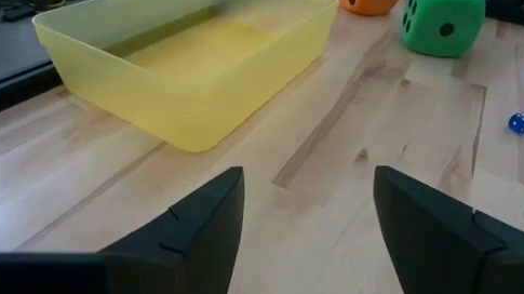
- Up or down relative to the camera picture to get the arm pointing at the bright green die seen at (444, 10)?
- Camera frame says up.
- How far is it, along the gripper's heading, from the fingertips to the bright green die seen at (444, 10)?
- 33.6 cm from the fingertips.
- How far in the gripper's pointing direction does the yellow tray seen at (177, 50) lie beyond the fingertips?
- It's 30.9 cm.
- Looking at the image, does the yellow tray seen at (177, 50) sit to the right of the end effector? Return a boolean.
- false
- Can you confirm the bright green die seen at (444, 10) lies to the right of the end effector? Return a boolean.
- true
